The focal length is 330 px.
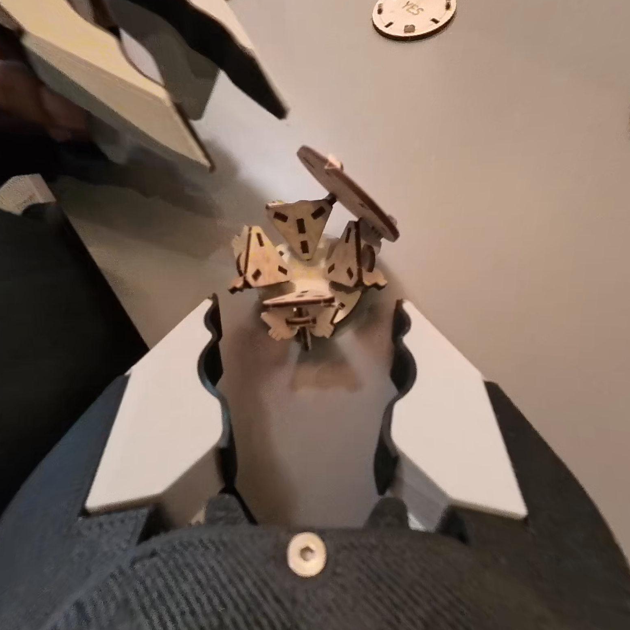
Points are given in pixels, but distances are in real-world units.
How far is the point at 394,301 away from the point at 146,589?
13.7 centimetres

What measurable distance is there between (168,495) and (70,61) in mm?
137

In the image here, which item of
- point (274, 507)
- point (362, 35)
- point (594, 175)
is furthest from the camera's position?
point (362, 35)

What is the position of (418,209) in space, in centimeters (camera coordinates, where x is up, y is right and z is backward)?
(5.4, 5.4, -17.5)

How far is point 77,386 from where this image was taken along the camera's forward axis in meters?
0.15

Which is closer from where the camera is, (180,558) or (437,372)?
(180,558)

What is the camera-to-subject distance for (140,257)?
19.1 centimetres

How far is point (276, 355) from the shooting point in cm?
15.7

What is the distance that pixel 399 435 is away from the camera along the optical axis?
72 millimetres

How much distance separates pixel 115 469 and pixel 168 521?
0.01m

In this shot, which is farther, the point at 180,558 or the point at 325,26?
the point at 325,26

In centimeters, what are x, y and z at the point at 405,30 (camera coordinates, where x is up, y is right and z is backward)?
(18.2, 5.8, -22.1)

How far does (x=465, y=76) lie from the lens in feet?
0.67

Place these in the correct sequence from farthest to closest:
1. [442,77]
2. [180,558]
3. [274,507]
1. [442,77]
2. [274,507]
3. [180,558]

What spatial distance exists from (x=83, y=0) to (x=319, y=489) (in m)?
0.23

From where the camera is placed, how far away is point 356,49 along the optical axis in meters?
0.23

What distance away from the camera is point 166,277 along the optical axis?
0.601 feet

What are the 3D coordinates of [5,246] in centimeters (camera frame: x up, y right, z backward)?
(3.4, -15.7, -16.5)

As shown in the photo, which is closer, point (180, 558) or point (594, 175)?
point (180, 558)

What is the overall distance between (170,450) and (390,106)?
8.62 inches

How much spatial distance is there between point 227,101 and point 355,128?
0.310ft

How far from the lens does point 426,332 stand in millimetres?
108

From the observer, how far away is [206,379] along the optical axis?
9.2 cm
